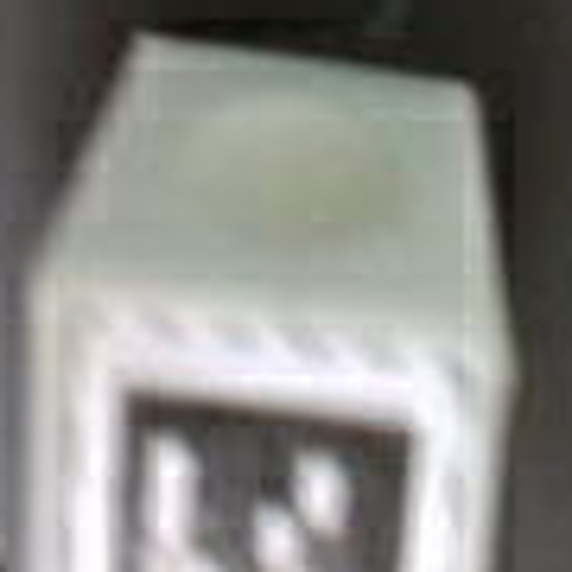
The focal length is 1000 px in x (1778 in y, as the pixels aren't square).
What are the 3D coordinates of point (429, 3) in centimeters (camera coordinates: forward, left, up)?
(8.8, -1.3, 1.4)

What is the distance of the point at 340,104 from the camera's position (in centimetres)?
8.5

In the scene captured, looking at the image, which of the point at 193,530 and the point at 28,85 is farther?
the point at 28,85

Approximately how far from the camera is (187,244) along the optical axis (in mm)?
68

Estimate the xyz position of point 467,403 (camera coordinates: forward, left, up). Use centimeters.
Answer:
(6.4, -1.2, -0.4)

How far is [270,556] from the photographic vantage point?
0.067m

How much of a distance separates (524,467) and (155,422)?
0.045 metres

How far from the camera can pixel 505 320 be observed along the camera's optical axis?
0.309 ft

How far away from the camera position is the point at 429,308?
0.065 meters

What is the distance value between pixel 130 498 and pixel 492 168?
40mm

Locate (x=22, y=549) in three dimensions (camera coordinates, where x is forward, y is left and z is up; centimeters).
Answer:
(10.4, 2.6, -1.4)

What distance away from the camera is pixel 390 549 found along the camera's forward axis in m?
0.067

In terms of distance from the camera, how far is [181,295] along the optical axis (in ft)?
0.211

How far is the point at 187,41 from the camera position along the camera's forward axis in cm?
9.0

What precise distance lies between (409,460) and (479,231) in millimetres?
13

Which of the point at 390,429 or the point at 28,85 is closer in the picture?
the point at 390,429

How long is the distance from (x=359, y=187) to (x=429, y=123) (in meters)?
0.011

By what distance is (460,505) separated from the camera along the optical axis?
65 mm

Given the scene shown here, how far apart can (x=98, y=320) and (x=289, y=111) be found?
0.077ft
